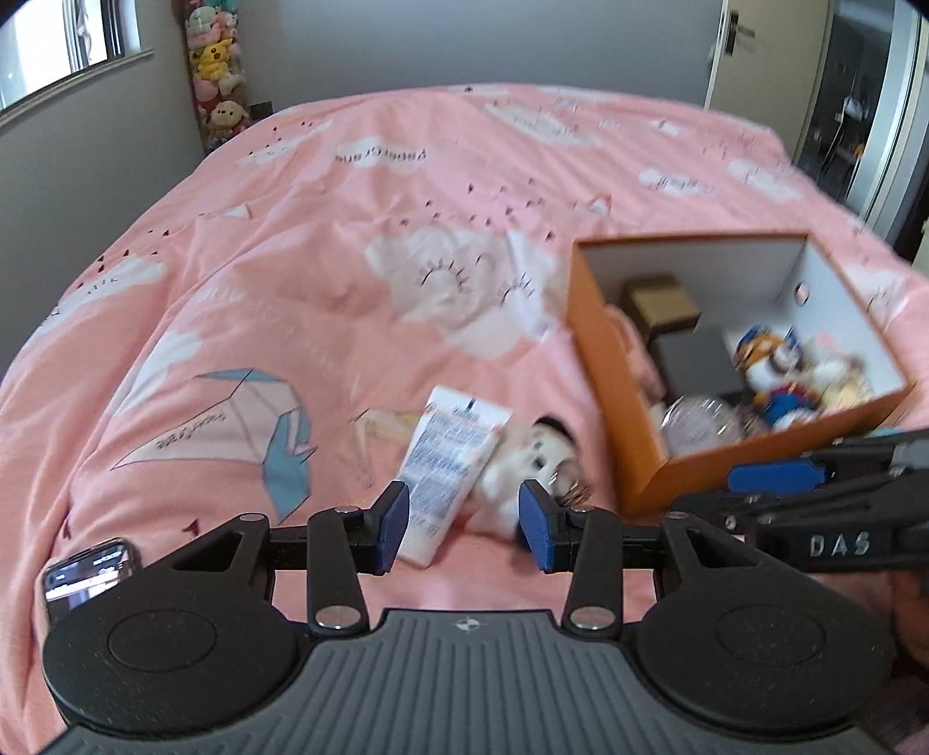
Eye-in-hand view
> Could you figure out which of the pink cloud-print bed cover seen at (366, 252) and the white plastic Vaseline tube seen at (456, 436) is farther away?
The pink cloud-print bed cover, it's more distant.
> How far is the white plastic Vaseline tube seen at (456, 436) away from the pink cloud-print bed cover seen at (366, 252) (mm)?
Somewhere around 254 millimetres.
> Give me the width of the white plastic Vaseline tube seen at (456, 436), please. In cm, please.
Close to 4.6 centimetres.
